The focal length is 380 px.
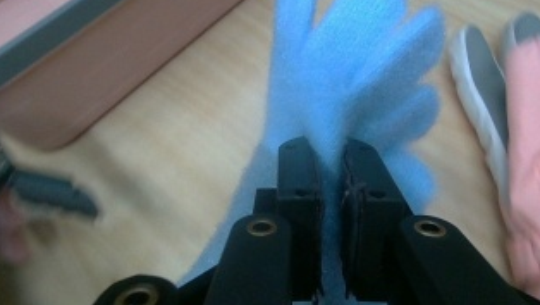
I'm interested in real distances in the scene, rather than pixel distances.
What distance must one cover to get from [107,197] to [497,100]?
253mm

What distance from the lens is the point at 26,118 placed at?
23.1cm

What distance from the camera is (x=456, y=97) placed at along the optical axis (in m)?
0.253

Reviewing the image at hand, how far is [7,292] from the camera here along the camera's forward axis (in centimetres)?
22.9

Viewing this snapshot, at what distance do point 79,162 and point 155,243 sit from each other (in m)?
0.085

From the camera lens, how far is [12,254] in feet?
0.583

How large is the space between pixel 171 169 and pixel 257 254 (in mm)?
200

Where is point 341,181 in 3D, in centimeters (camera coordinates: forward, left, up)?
(9.4, -1.8, -0.7)

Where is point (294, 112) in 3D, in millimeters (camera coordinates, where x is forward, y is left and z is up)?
(105, -7, 11)

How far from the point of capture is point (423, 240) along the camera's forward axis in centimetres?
6.6

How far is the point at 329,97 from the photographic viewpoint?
98mm

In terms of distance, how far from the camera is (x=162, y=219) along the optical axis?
23.8cm

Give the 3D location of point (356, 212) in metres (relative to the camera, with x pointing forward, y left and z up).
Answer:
(0.077, -0.018, -0.013)

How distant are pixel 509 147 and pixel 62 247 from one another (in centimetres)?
26.9

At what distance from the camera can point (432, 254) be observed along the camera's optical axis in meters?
0.062

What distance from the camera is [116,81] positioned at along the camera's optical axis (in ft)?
0.870

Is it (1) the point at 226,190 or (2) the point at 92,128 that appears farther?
(2) the point at 92,128

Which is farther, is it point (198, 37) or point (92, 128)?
point (198, 37)

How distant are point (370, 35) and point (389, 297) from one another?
0.212ft

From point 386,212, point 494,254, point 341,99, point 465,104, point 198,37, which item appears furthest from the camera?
point 198,37

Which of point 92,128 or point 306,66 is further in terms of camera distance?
point 92,128

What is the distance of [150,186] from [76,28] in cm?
10.3

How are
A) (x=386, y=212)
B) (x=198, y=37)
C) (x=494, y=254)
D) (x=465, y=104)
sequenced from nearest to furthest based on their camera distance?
(x=386, y=212), (x=494, y=254), (x=465, y=104), (x=198, y=37)
